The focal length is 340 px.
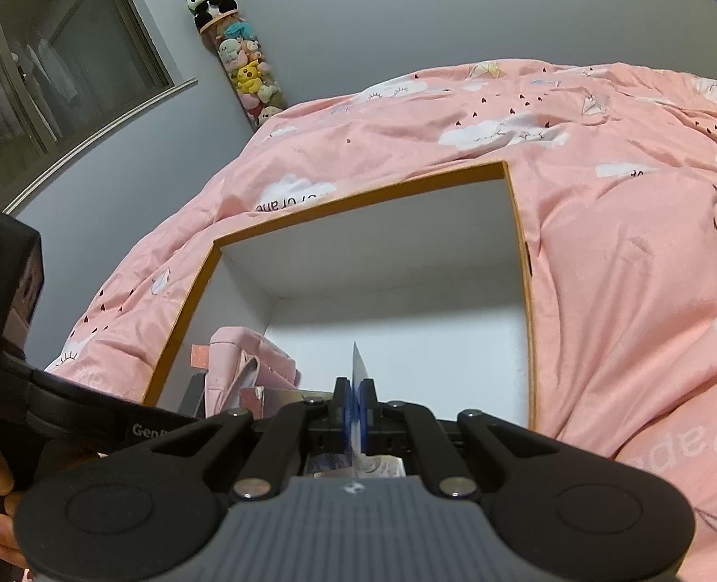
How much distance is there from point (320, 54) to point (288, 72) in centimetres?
24.8

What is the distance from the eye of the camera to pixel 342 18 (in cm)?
157.5

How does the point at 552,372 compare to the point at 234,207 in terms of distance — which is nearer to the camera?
the point at 552,372

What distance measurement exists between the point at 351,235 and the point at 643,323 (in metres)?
0.24

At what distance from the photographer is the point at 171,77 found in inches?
61.51

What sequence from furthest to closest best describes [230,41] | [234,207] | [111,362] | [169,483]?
[230,41], [234,207], [111,362], [169,483]

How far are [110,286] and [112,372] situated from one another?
1.344 feet

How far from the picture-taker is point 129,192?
1.34 meters

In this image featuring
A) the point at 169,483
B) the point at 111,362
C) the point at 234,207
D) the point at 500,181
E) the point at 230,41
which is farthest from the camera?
the point at 230,41

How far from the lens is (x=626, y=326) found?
18.5cm

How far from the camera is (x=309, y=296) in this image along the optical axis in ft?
1.32

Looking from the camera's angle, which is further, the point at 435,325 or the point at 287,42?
the point at 287,42

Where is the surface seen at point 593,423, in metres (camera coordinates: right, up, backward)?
(0.142, -0.078, -0.164)

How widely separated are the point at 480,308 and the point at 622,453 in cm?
17.9

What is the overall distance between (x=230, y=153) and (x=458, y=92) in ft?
5.48

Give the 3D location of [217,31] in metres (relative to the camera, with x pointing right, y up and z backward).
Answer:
(-0.865, 1.620, -1.595)

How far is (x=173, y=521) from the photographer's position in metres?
0.04

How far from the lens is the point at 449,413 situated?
24.9 centimetres

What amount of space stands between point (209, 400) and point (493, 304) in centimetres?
25.5

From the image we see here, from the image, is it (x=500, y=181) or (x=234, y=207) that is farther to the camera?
(x=234, y=207)

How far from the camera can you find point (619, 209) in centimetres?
23.9

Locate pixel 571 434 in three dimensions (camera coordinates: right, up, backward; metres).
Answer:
(0.130, -0.086, -0.172)

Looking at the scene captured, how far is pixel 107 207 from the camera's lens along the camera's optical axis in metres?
1.24
